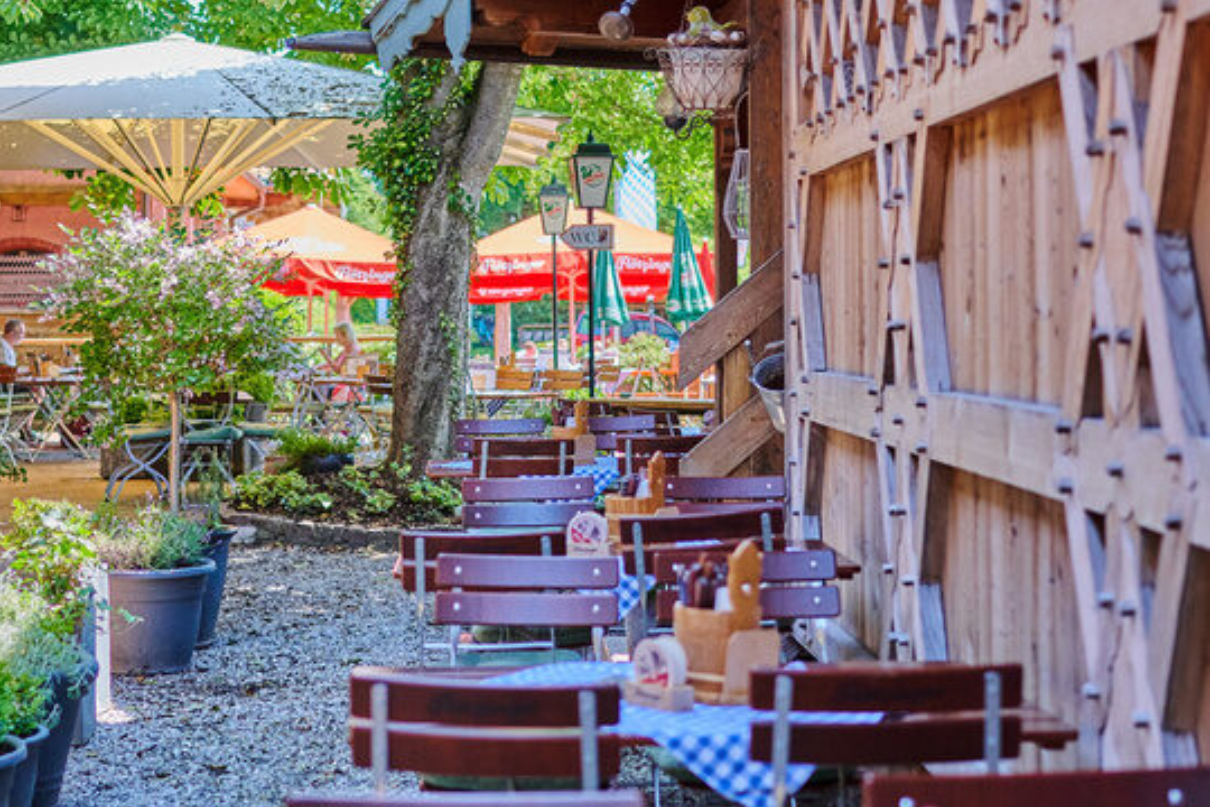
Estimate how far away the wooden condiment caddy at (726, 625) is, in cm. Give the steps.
Opposite edges: (750, 541), (696, 700)
Real span ≈ 38.6 cm
Span in the image = √((750 - 696)² + (700 - 541)²) = 168 px
Focal length ≈ 1780 px
Depth = focal length · real span / span in the image = 1780 · 38.6 / 168 = 409.0 cm
